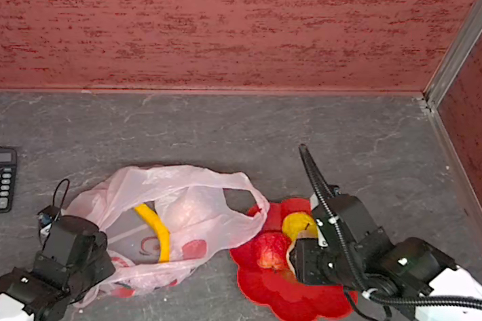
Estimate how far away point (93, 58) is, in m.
1.183
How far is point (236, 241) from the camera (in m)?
0.923
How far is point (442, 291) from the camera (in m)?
0.529
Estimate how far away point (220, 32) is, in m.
1.123
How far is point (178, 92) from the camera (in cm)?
125.4
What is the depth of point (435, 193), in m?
1.066
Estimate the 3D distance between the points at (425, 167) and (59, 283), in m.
0.848
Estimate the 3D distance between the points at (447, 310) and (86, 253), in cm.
44.7
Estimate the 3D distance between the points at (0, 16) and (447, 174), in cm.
106.3
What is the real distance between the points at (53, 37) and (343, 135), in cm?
71.9
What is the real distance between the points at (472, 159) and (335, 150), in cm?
31.7
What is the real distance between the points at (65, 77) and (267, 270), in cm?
67.9
